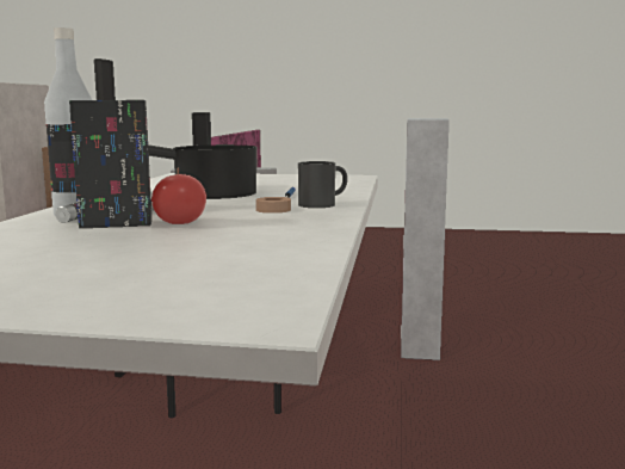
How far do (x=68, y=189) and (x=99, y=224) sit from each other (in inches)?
5.10

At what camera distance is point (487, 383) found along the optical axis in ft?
8.004

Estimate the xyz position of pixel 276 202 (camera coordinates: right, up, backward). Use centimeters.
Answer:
(-6.1, 5.4, -100.3)

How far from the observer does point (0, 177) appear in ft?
8.654

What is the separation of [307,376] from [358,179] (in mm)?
1051

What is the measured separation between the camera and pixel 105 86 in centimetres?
224.3

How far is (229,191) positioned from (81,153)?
0.355 m

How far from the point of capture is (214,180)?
1.154m

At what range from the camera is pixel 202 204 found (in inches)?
35.27

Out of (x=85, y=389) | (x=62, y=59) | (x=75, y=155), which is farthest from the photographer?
(x=85, y=389)

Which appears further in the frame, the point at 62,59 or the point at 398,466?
the point at 398,466

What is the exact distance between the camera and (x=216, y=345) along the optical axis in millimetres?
455

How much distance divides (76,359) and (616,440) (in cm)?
204.3

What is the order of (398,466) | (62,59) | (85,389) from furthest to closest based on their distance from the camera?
(85,389)
(398,466)
(62,59)

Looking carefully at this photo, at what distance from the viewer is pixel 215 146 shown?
4.271ft

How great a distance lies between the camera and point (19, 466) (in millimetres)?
1860

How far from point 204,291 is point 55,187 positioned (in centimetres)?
52.0

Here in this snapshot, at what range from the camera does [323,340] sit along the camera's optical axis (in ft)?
1.578

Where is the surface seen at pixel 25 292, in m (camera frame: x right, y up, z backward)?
(-0.277, -0.056, -0.575)

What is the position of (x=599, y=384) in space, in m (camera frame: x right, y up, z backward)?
(1.132, -0.593, -2.436)

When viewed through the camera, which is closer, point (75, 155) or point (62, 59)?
point (75, 155)

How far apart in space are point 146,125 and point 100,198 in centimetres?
12.6

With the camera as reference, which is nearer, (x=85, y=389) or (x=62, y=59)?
(x=62, y=59)
